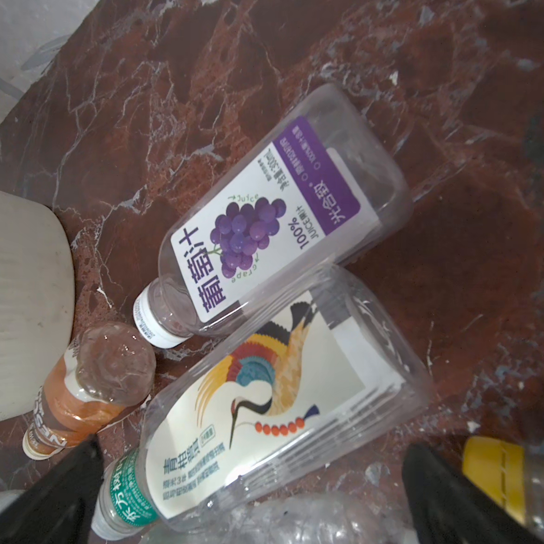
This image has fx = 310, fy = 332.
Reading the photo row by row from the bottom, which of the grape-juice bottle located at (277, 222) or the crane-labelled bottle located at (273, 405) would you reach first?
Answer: The crane-labelled bottle
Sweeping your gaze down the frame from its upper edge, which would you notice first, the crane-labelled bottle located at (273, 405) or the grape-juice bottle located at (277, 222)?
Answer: The grape-juice bottle
